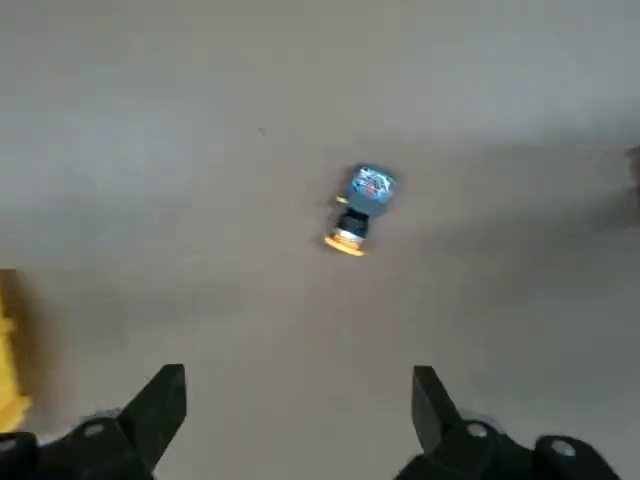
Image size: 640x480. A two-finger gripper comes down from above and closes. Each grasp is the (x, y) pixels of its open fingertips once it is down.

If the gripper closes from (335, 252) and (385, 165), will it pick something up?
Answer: Yes

